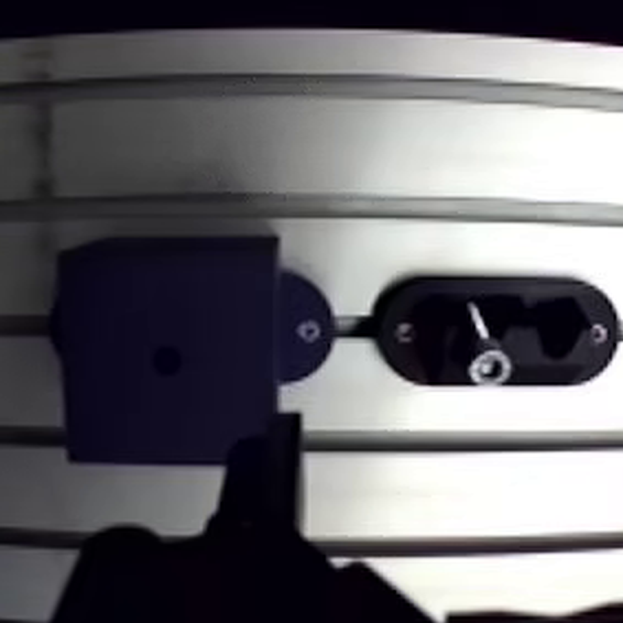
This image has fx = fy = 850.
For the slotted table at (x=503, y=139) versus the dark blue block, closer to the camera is the dark blue block.
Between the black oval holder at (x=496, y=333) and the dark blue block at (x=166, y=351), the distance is five inches.
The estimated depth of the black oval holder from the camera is twelve inches.
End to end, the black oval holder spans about four inches.
